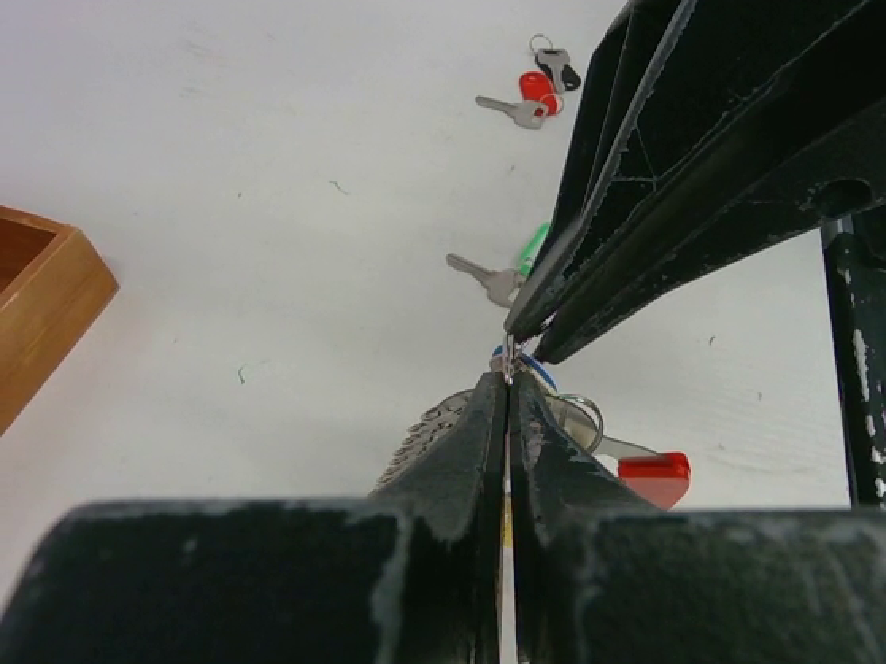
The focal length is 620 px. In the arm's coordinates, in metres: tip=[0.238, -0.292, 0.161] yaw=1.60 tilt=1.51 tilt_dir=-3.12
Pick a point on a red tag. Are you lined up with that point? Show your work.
Red tag: pixel (534, 83)
Going straight down, the gripper lands at: (495, 549)
Error right in the picture ≈ 0.023 m
Error up in the picture ≈ 0.322 m
Picture right, in the arm's axes = (cos(yaw), sin(yaw)) = (cos(1.60), sin(1.60)) = (-0.029, 1.000)
Picture up, in the arm's axes = (-sin(yaw), cos(yaw)) = (-1.000, -0.029)
Move = error right · picture right + error up · picture up = 0.023 · (-0.029, 1.000) + 0.322 · (-1.000, -0.029) = (-0.323, 0.014) m
Goal = tip + move = (0.238, -0.292) + (-0.323, 0.014) = (-0.085, -0.278) m
Distance to move = √((-0.323)² + 0.014²) = 0.323 m
Lined up (within 0.02 m)? 0.323 ≥ 0.02, so no
